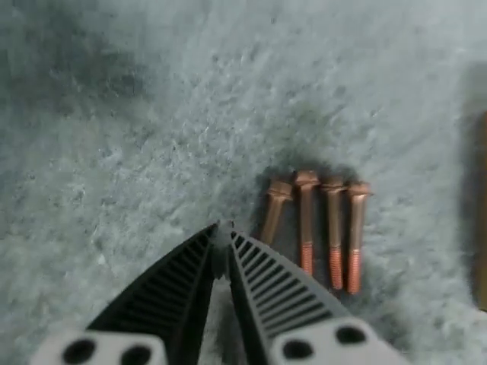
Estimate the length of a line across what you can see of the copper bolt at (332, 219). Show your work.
True size ≈ 7.1 cm
Endpoints: (332, 177), (332, 287)
Size in pixels = 287 − 177 = 110 px
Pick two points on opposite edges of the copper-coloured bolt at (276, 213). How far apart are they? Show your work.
True size ≈ 3.8 cm
Endpoints: (272, 240), (281, 181)
Size in pixels = √((281 − 272)² + (240 − 181)²) = 60 px
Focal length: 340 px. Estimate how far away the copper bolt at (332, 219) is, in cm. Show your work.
Depth = focal length × true size / size in pixels = 340 × 7.1 / 110 = 21.9 cm
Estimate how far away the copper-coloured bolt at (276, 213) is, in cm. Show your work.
Depth = focal length × true size / size in pixels = 340 × 3.8 / 60 = 21.5 cm
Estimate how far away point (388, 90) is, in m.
0.250
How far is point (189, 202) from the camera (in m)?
0.212
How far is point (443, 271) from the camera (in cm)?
24.4
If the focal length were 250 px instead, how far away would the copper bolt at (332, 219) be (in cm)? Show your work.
Depth = focal length × true size / size in pixels = 250 × 7.1 / 110 = 16.1 cm
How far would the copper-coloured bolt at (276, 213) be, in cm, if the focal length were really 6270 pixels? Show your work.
Depth = focal length × true size / size in pixels = 6270 × 3.8 / 60 = 397.1 cm
